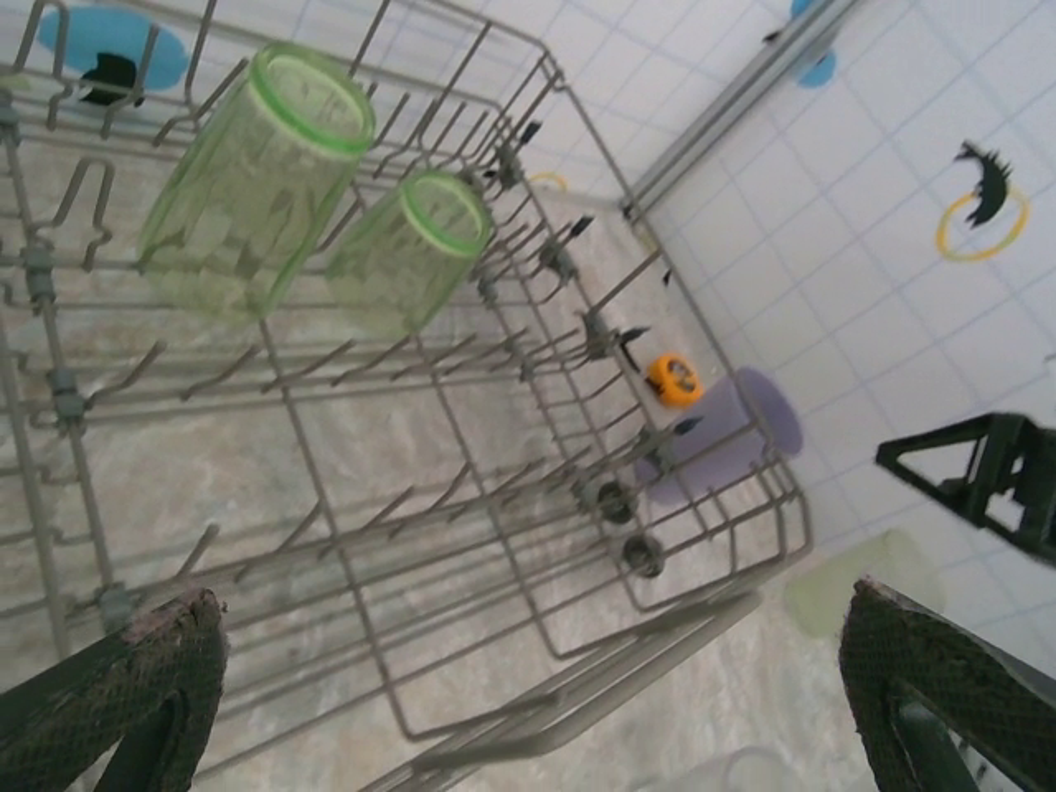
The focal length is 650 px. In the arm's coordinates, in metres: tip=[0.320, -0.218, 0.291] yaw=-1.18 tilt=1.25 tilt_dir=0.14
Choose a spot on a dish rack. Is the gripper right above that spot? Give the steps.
Dish rack: pixel (467, 606)
Going straight down, the gripper lands: below the image
Offset right in the image ≈ 0.148 m
Offset up in the image ≈ 0.126 m
Image right, in the arm's axes = (cos(yaw), sin(yaw)) = (cos(-1.18), sin(-1.18)) = (0.381, -0.925)
Image up, in the arm's axes = (-sin(yaw), cos(yaw)) = (0.925, 0.381)
Move = offset right × image right + offset up × image up = 0.148 × (0.381, -0.925) + 0.126 × (0.925, 0.381) = (0.173, -0.089) m
Target = tip + move = (0.320, -0.218) + (0.173, -0.089) = (0.493, -0.307) m
Distance to move = √(0.173² + (-0.089)²) = 0.195 m
Lined up (within 0.02 m)? 0.195 ≥ 0.02, so no
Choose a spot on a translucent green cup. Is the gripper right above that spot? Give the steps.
Translucent green cup: pixel (243, 207)
Going straight down, the gripper lands: below the image
Offset right in the image ≈ -0.063 m
Offset up in the image ≈ 0.234 m
Image right, in the arm's axes = (cos(yaw), sin(yaw)) = (cos(-1.18), sin(-1.18)) = (0.381, -0.925)
Image up, in the arm's axes = (-sin(yaw), cos(yaw)) = (0.925, 0.381)
Move = offset right × image right + offset up × image up = -0.063 × (0.381, -0.925) + 0.234 × (0.925, 0.381) = (0.192, 0.147) m
Target = tip + move = (0.320, -0.218) + (0.192, 0.147) = (0.512, -0.071) m
Distance to move = √(0.192² + 0.147²) = 0.242 m
Lined up (within 0.02 m)? 0.242 ≥ 0.02, so no
